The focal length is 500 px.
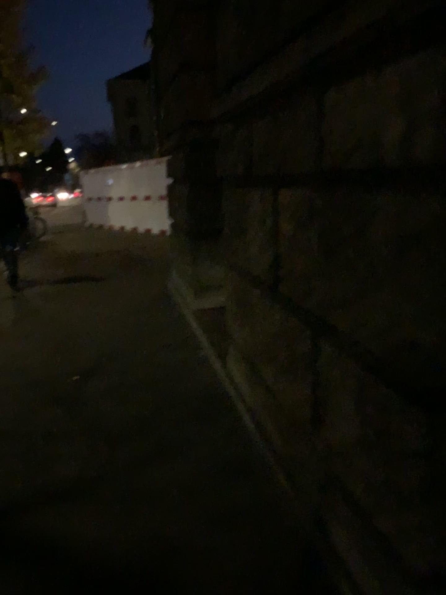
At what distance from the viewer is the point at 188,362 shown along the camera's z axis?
383 cm

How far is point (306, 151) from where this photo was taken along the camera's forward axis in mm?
1816

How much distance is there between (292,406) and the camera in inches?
86.2

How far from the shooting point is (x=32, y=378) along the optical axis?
369 cm

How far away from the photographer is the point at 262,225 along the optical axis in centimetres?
240

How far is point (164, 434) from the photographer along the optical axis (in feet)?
8.99

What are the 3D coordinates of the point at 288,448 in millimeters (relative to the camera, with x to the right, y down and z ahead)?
(300, 717, 2266)

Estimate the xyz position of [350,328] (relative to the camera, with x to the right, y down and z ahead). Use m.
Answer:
(0.40, 0.12, 1.56)

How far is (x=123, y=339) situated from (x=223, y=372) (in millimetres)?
1355

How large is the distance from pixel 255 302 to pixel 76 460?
4.01 ft

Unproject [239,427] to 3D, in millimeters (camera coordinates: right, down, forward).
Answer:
(96, 762, 2779)

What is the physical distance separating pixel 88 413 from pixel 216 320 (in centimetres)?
158

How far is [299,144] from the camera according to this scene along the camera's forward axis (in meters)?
1.89

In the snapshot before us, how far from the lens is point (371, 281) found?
1.39 metres

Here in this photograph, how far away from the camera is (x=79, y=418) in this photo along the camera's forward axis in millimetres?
3002

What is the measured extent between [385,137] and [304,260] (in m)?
0.69
